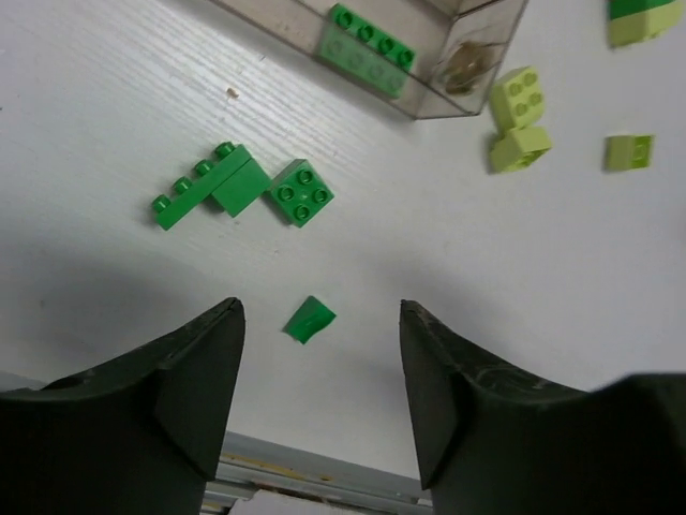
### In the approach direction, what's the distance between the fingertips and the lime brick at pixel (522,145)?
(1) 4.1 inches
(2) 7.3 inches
2

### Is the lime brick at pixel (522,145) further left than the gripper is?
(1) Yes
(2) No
2

